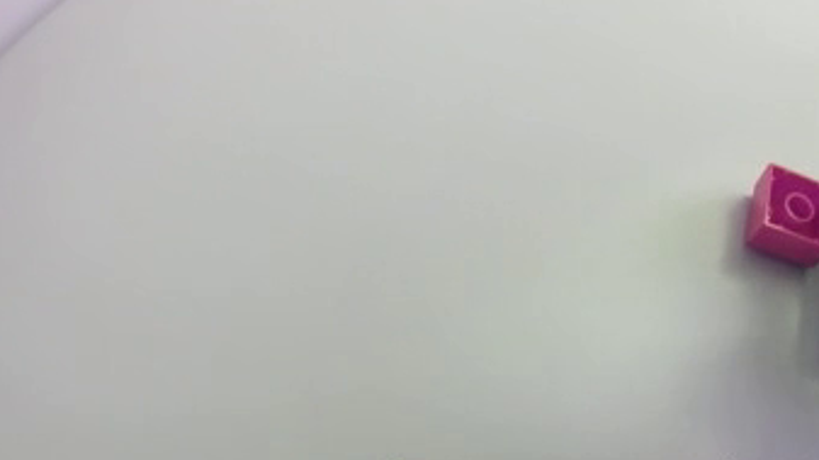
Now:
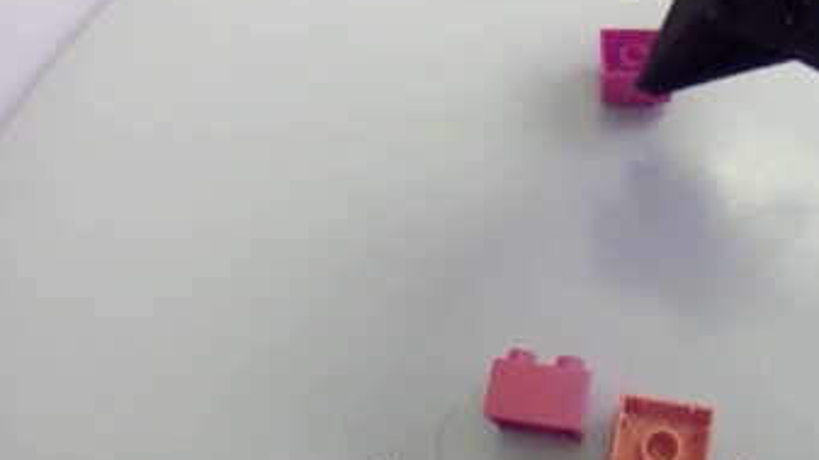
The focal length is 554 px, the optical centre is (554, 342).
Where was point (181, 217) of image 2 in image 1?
[236, 199]
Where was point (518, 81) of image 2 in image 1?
[663, 182]
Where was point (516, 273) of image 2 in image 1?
[611, 416]
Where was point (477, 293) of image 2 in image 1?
[564, 425]
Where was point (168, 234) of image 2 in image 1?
[217, 214]
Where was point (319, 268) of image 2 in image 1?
[390, 332]
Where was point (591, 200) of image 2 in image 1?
[708, 356]
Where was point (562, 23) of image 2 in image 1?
[722, 125]
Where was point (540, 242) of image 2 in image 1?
[645, 387]
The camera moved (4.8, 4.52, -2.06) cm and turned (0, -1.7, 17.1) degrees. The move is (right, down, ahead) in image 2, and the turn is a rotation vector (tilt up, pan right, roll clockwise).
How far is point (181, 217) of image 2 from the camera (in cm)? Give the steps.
In image 1: (236, 199)
Lens distortion: too large to triangulate
Depth ≈ 23.8 cm
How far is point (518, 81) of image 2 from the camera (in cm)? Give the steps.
In image 1: (663, 182)
Lens distortion: too large to triangulate
Depth ≈ 24.4 cm
